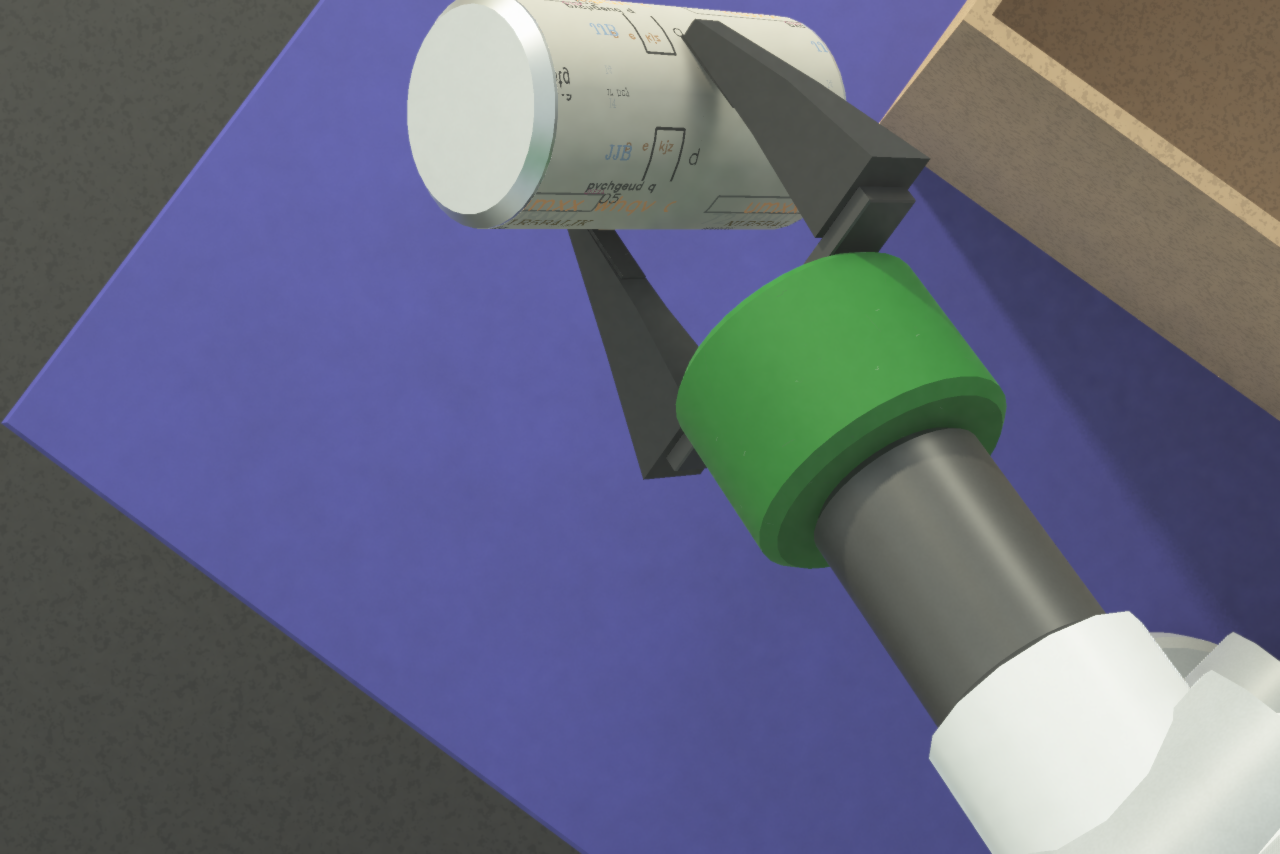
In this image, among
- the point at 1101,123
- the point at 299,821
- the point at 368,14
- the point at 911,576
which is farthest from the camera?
the point at 299,821

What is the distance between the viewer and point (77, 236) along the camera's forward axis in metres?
1.72

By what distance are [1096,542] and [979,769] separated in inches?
15.76

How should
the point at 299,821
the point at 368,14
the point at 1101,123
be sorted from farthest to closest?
the point at 299,821
the point at 368,14
the point at 1101,123

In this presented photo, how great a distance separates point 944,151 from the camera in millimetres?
885

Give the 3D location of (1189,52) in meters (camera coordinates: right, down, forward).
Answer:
(0.226, -0.154, 0.931)

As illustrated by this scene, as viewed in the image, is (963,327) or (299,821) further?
(299,821)

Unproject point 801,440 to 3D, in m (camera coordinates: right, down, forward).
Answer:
(0.041, 0.003, 0.573)

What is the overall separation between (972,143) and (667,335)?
9.10 inches

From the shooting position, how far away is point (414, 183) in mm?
925

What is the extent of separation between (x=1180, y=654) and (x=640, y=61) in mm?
389

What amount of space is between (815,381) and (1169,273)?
0.978ft

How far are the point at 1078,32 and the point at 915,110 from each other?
0.375 feet

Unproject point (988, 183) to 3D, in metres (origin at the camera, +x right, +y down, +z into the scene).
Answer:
(0.136, -0.095, 0.886)

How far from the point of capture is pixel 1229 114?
93.0 cm

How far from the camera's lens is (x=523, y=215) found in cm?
62.4

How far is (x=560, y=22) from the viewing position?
2.026 feet

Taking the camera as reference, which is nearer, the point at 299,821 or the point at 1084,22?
the point at 1084,22

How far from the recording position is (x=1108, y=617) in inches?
21.60

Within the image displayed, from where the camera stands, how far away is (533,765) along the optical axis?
0.92 meters

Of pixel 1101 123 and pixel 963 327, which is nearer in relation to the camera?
pixel 1101 123

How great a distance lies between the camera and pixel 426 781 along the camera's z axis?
1.71 m

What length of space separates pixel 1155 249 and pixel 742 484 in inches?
11.14
